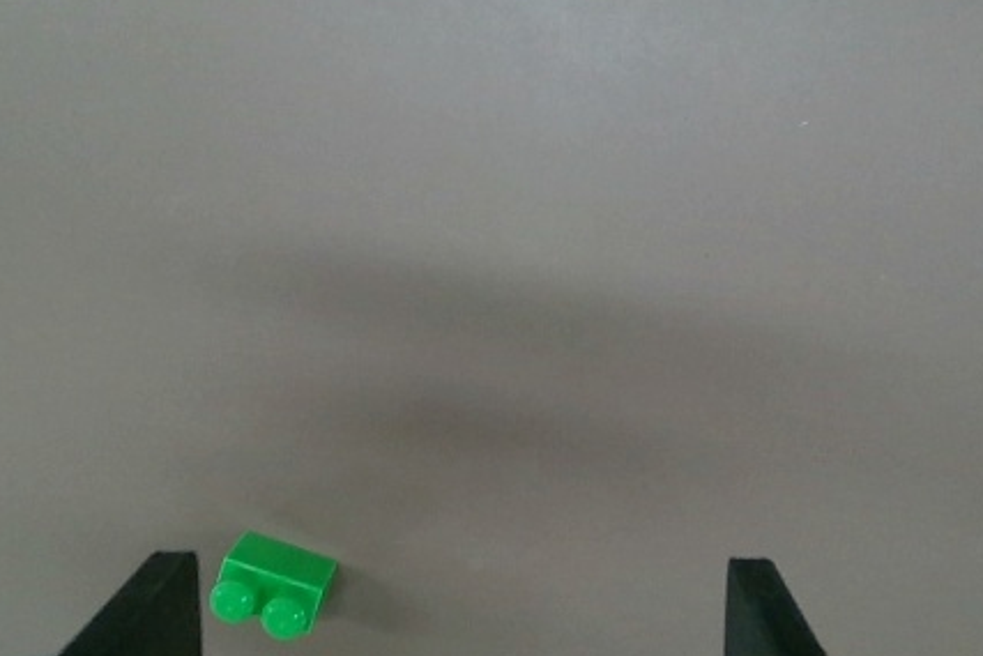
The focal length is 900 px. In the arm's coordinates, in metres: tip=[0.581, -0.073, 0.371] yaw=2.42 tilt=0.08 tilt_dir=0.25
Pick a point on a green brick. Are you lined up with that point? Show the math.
Green brick: pixel (277, 583)
Spot straight below the gripper: (534, 244)
Error right in the image ≈ -0.155 m
Error up in the image ≈ -0.193 m
Image right, in the arm's axes = (cos(yaw), sin(yaw)) = (cos(2.42), sin(2.42)) = (-0.751, 0.661)
Image up, in the arm's axes = (-sin(yaw), cos(yaw)) = (-0.661, -0.751)
Move = error right · image right + error up · image up = -0.155 · (-0.751, 0.661) + (-0.193) · (-0.661, -0.751) = (0.244, 0.042) m
Target = tip + move = (0.581, -0.073) + (0.244, 0.042) = (0.825, -0.031) m
Distance to move = √(0.244² + 0.042²) = 0.248 m
Lined up (within 0.02 m)? 0.248 ≥ 0.02, so no
